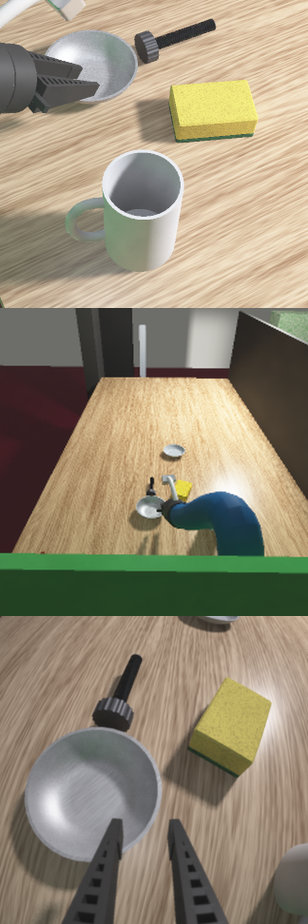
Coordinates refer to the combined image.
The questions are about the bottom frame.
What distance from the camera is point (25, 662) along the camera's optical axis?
0.857 ft

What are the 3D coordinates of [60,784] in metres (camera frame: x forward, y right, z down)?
(0.180, -0.085, 0.014)

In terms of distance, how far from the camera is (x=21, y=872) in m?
0.150

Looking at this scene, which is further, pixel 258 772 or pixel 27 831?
pixel 258 772

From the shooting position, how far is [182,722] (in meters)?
0.222

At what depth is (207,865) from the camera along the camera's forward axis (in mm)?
165

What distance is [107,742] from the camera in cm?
18.7

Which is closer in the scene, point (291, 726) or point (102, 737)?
point (102, 737)

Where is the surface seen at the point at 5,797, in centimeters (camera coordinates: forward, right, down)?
(17.6, -14.9, 2.8)

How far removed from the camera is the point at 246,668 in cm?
27.3

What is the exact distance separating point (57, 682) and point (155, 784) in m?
0.195

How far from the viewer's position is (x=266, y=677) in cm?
26.9

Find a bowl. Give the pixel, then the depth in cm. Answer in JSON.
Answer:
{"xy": [92, 791], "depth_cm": 18.2}

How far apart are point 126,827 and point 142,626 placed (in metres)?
0.323

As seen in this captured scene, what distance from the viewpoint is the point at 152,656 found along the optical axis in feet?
0.878

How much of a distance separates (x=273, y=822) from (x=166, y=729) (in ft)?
0.474

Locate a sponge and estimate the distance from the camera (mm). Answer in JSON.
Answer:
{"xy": [231, 728], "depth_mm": 180}

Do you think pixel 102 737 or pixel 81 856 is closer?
pixel 81 856

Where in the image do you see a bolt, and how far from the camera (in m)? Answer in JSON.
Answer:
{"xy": [115, 708], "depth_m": 0.180}

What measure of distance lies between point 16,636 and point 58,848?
416 mm
